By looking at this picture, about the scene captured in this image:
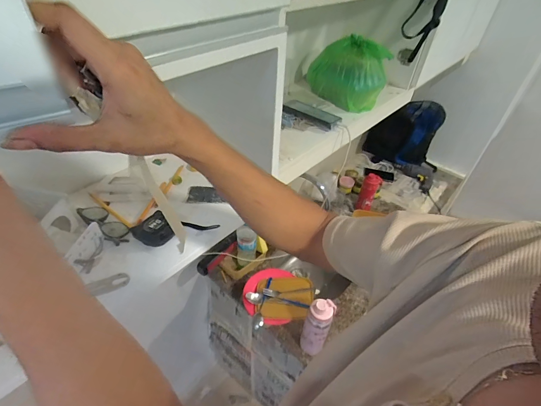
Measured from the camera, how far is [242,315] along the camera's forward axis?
131.9 cm

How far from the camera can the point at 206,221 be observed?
2.072 ft

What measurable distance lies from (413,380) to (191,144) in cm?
28.3

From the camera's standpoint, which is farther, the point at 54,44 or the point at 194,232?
the point at 194,232

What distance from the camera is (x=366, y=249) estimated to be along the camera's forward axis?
1.196ft

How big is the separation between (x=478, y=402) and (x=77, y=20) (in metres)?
0.362

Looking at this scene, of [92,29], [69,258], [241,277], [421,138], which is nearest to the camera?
[92,29]

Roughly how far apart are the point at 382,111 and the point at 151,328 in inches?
45.72

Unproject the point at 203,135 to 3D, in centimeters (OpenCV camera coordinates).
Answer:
(-6.9, -7.0, 31.8)

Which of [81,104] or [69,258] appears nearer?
[81,104]

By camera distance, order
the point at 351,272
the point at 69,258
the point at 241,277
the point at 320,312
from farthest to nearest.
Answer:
the point at 241,277 > the point at 320,312 > the point at 69,258 > the point at 351,272

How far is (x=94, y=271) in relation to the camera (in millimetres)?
543

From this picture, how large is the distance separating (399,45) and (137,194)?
0.926 meters

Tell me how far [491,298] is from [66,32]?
369mm

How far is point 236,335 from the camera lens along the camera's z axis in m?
1.461

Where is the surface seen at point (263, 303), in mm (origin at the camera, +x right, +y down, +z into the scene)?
(-26, 355, 1078)

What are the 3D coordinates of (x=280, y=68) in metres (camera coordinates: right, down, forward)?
(0.017, -0.222, 0.503)

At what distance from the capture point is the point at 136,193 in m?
0.687

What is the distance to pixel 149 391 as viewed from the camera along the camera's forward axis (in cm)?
26.6

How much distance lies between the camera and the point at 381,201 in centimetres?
169.8

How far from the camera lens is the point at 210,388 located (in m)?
1.841

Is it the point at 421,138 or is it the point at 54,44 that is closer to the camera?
the point at 54,44

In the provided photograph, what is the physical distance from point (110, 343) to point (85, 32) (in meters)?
0.243
